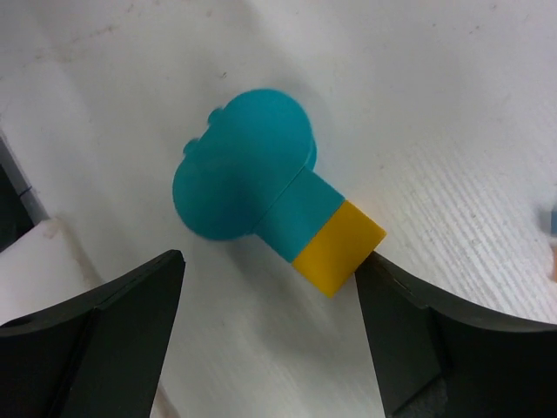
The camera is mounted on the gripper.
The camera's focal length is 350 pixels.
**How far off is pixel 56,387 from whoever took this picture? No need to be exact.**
0.07 m

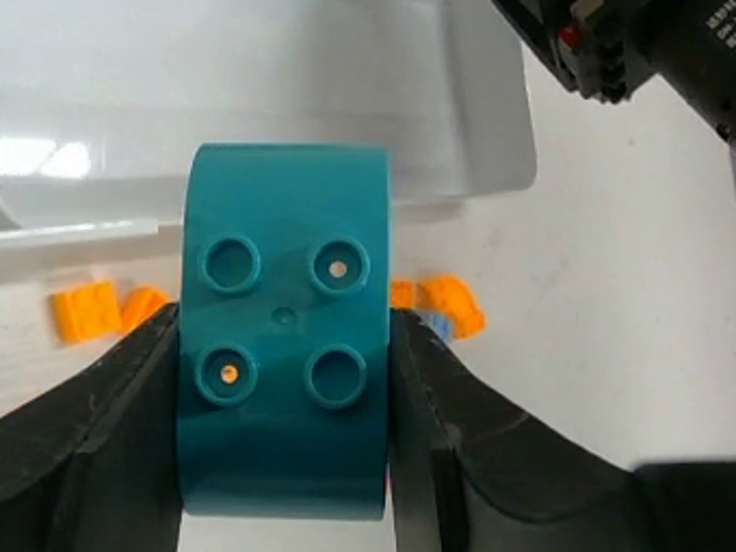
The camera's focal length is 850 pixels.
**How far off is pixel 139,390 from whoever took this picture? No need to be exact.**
0.10 m

